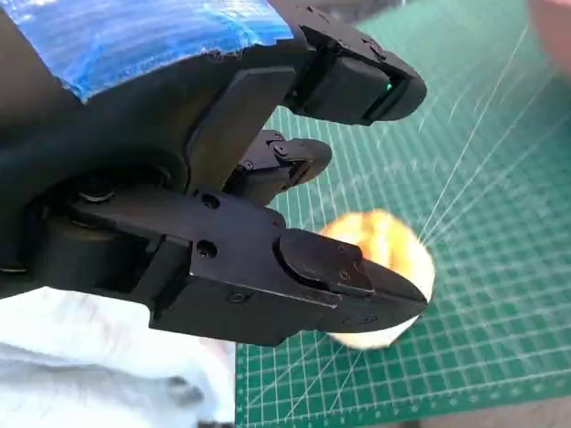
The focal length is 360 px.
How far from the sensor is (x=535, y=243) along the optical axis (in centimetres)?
20.4

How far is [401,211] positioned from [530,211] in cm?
7.7

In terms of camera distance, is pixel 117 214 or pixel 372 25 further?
pixel 372 25

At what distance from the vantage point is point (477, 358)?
0.596ft

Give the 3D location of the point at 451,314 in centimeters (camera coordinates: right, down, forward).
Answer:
(9.3, 5.7, 19.9)

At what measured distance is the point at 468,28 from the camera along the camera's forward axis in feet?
1.155

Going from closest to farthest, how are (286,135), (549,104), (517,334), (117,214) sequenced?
(117,214), (517,334), (549,104), (286,135)

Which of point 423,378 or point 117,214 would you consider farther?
point 423,378

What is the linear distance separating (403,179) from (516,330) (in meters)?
0.125

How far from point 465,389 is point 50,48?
0.682 feet

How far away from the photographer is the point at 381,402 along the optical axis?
187 mm

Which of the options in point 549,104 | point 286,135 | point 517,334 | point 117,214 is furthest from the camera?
point 286,135

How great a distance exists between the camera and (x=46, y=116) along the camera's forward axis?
1.97 inches

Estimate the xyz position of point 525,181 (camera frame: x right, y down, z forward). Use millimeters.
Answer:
(155, -21, 228)

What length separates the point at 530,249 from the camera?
202mm

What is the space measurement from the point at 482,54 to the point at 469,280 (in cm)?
22.5

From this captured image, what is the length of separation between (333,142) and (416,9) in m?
0.224

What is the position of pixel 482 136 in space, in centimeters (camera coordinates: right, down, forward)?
(14.6, -5.8, 26.4)

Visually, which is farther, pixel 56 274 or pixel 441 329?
pixel 441 329

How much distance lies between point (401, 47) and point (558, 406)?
0.341 metres

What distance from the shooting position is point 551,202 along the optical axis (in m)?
0.214

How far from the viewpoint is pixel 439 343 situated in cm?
19.3

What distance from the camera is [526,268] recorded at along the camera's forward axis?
198 millimetres
